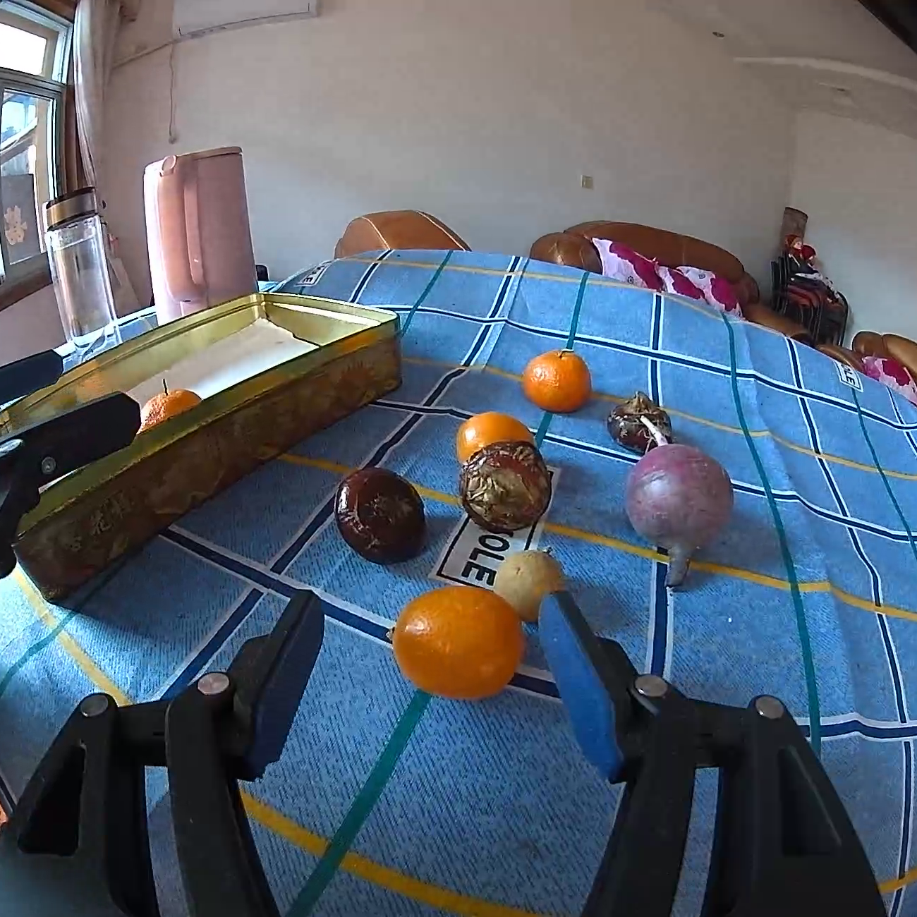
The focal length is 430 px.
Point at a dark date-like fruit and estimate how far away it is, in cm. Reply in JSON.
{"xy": [379, 511], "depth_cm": 16.8}
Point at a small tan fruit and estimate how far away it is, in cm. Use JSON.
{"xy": [527, 578], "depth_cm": 14.4}
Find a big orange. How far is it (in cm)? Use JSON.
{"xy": [457, 638], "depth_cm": 11.6}
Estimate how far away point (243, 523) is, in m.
0.196
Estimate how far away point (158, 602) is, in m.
0.154
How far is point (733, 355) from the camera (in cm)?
31.3
